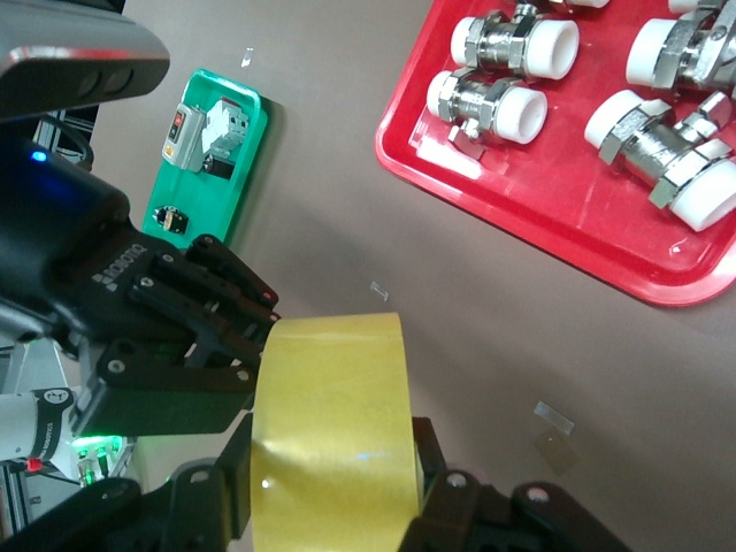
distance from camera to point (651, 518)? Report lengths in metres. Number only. 0.300
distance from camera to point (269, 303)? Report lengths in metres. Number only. 0.248
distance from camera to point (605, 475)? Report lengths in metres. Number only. 0.321
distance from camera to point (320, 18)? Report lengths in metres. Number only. 0.598
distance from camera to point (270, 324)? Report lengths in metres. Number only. 0.236
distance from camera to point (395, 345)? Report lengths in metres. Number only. 0.147
